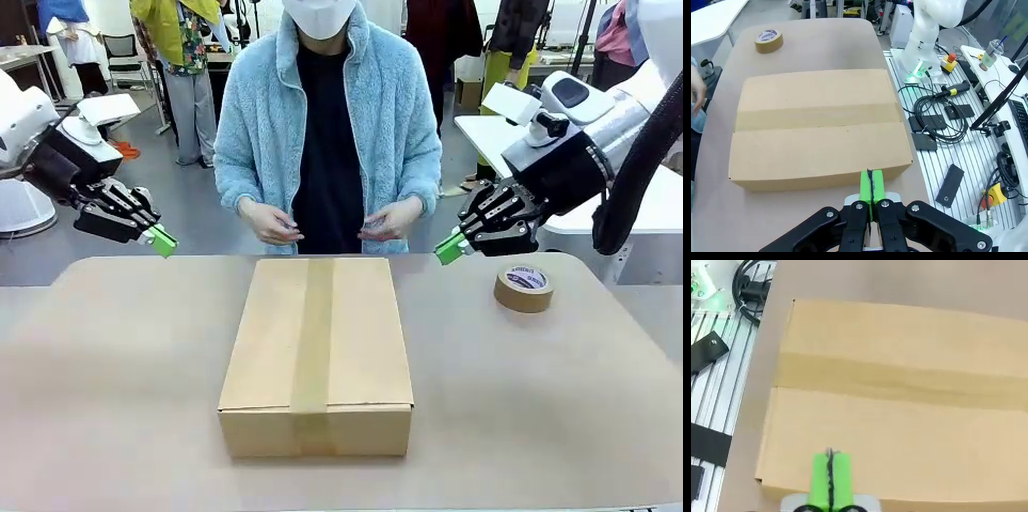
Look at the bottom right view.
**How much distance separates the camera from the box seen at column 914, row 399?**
around 0.391 m

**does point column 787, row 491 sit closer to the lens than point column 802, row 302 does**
yes

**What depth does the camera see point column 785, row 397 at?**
around 0.373 m

